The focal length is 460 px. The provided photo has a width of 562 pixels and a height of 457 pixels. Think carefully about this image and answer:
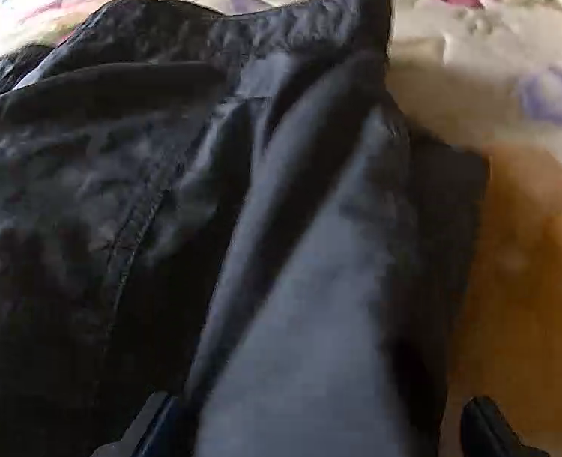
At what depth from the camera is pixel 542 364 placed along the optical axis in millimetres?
141

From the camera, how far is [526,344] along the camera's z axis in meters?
0.15

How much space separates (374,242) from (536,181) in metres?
0.12

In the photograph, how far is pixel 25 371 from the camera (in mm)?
116

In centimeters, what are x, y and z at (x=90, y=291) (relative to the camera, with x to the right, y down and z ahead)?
(-6.4, 1.9, 14.4)

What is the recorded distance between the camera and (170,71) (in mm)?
228

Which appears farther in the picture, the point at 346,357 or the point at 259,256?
the point at 259,256

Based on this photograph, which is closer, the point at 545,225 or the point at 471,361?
the point at 471,361

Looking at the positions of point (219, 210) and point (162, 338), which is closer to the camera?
point (162, 338)

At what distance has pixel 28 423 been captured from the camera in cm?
10.8

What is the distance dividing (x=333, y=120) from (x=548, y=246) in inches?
4.13

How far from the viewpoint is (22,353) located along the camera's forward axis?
0.391 feet

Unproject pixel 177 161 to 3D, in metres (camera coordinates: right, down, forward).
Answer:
(-0.042, -0.028, 0.185)

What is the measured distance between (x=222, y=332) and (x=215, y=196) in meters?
0.06

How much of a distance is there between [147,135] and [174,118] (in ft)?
0.05

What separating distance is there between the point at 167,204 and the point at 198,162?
0.079ft

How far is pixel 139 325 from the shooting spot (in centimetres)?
14.1

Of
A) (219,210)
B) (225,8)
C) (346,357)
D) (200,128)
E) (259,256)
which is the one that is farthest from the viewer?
(225,8)

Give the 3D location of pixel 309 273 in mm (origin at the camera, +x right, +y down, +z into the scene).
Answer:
(8, 13, 128)

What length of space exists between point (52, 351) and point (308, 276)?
3.17 inches

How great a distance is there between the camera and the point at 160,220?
6.49 inches

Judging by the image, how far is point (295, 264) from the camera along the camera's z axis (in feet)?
0.44

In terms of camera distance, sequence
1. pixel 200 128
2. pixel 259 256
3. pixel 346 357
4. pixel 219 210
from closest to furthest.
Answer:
pixel 346 357 < pixel 259 256 < pixel 219 210 < pixel 200 128
